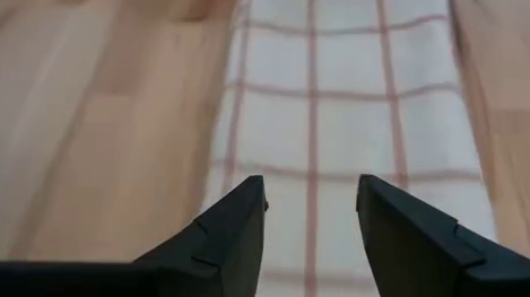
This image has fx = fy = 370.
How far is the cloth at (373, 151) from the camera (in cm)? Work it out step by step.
Physical span ≈ 18.4 cm
Opposite edges: (212, 159), (475, 147)
Span in pixels = √((475 − 212)² + (159 − 147)²) = 263 px
Distance from the camera = focal length × physical span / span in pixels = 370 × 18.4 / 263 = 25.9 cm
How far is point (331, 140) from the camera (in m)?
0.262
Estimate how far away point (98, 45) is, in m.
0.326
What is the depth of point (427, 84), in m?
0.284
